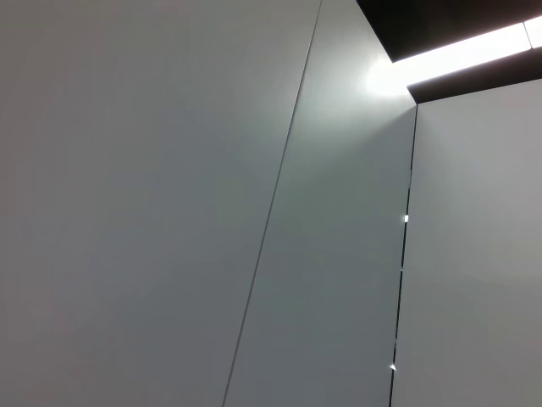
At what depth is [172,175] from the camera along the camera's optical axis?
1.666ft

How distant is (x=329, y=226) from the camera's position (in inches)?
30.22

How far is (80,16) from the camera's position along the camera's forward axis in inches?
17.28

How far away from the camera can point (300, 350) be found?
672 mm

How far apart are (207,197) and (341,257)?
31.5 cm

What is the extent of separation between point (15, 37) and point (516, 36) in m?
2.50

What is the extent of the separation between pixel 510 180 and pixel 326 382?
0.50 meters

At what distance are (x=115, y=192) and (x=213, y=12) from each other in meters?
0.26

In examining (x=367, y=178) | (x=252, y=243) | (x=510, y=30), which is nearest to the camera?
(x=252, y=243)

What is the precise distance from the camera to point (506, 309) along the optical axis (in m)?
0.84

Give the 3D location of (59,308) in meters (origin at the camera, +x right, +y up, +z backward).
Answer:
(-0.157, -0.079, -0.399)

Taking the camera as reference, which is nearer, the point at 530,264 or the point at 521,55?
the point at 530,264

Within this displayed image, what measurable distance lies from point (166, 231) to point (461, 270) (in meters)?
0.61

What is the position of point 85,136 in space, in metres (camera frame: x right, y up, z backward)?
(-0.149, 0.057, -0.430)

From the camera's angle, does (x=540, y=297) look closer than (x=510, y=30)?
Yes

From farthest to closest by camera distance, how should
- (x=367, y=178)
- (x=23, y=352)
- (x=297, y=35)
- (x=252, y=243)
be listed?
(x=367, y=178) → (x=297, y=35) → (x=252, y=243) → (x=23, y=352)

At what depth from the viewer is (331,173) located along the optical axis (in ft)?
2.57

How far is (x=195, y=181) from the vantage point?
1.754 ft

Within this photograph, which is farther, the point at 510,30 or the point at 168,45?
the point at 510,30

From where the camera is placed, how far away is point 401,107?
1060mm

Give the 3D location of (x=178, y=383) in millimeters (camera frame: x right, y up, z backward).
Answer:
(-82, -169, -492)

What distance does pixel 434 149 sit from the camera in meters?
1.06

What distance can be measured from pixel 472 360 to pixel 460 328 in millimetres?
56
